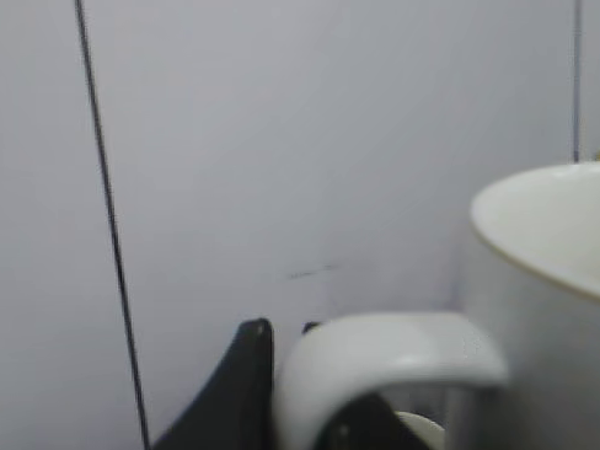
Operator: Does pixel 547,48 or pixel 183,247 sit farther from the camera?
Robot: pixel 547,48
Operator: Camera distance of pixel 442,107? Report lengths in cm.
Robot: 49.9
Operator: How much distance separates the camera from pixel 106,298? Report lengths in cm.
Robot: 38.9
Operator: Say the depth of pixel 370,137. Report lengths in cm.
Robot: 46.5
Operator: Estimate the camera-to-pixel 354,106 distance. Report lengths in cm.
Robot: 45.4
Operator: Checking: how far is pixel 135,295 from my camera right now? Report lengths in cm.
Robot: 39.6
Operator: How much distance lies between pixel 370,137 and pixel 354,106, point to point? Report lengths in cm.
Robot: 2.8
